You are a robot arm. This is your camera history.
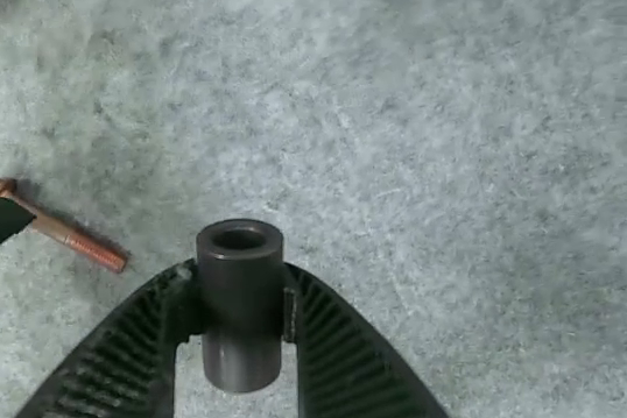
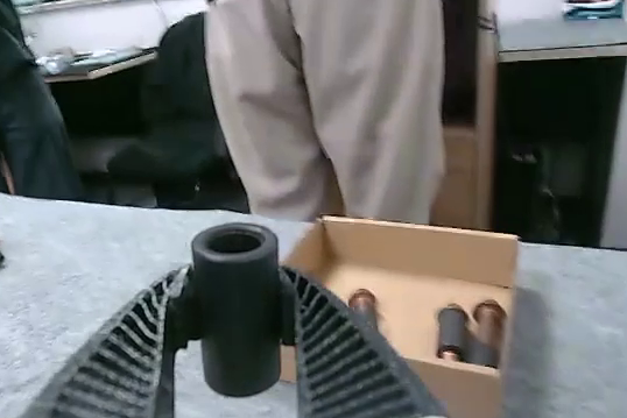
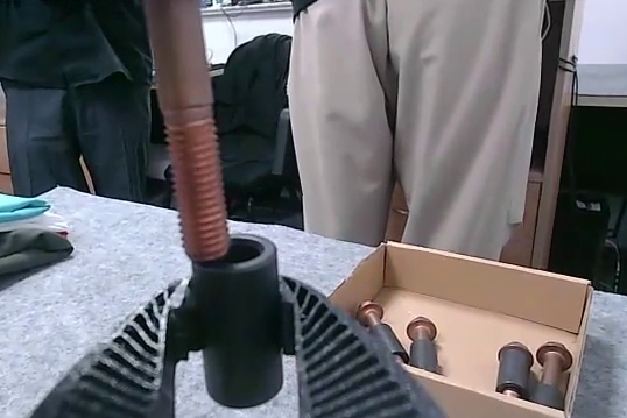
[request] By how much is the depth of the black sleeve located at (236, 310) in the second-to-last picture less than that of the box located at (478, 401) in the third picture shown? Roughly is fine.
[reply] 15 centimetres
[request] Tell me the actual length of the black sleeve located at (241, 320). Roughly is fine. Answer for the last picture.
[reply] 4 centimetres
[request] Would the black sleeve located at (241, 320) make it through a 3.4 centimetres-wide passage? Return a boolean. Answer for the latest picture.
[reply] True
